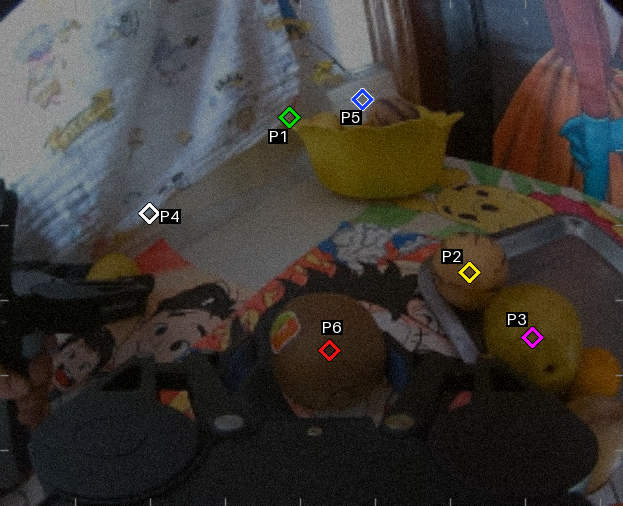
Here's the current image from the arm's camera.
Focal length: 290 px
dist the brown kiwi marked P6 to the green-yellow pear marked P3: 0.089 m.
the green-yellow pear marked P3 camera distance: 0.098 m.
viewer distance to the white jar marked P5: 0.273 m.
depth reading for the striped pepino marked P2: 0.151 m.
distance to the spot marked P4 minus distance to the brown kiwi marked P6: 0.146 m.
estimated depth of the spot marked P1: 0.361 m.
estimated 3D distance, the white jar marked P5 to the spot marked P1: 0.126 m.
